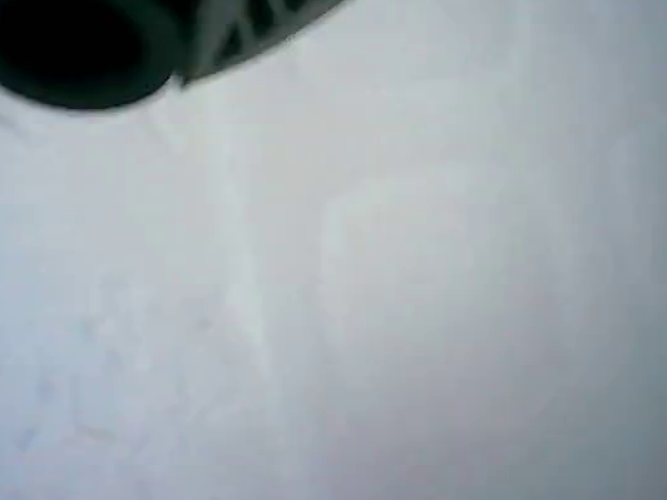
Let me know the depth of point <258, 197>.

261 mm

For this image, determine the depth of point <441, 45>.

259 mm

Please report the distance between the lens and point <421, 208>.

268 mm

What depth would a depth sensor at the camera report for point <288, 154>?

260 mm

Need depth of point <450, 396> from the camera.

277 mm

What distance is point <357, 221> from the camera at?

267 mm

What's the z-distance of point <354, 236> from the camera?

267 mm

